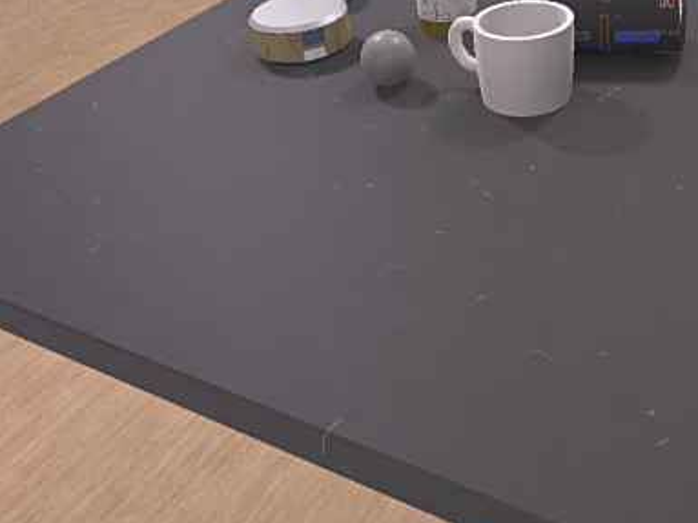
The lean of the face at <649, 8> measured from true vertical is 25°.
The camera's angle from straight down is 54°.
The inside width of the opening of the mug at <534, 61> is 63 mm.
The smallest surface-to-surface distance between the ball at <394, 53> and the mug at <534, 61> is 28 mm.
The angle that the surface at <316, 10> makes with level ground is 1°.
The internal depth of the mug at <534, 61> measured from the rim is 52 mm.
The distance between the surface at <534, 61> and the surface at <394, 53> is 118 mm.
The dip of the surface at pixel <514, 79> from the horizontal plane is 87°.
